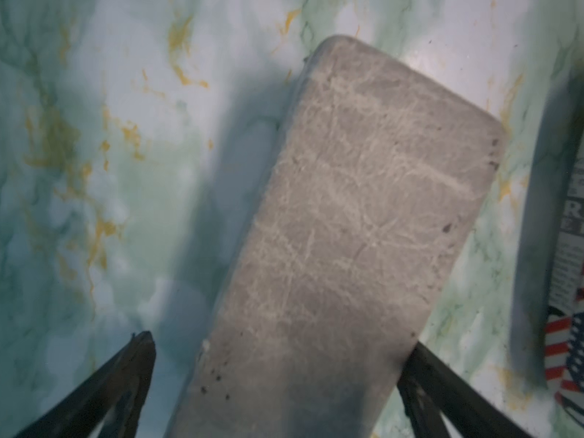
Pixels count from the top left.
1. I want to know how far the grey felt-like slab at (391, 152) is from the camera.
Maybe 0.069 m.
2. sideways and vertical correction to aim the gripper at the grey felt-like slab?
0.034 m right and 0.069 m up.
